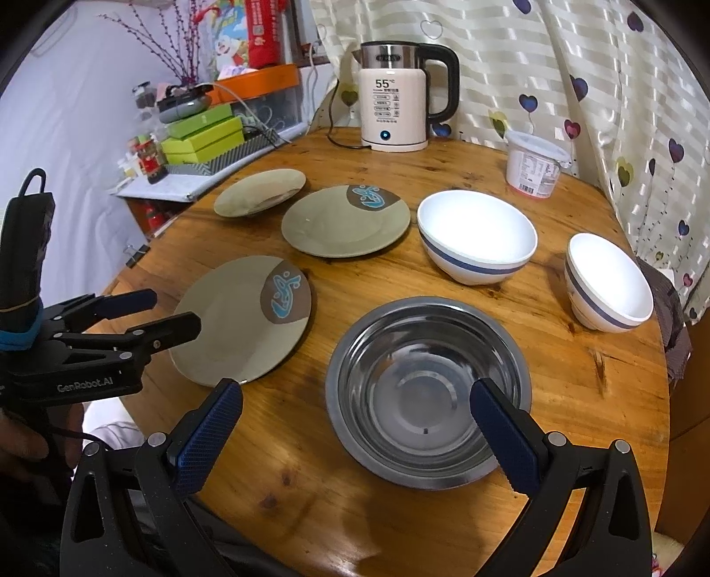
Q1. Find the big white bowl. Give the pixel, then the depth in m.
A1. [476, 235], 0.251 metres

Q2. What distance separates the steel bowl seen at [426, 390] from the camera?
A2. 0.186 metres.

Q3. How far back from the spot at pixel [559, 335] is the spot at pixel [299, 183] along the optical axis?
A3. 0.177 metres.

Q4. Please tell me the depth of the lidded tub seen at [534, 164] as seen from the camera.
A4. 0.310 metres.

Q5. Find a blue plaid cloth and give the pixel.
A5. Not found.

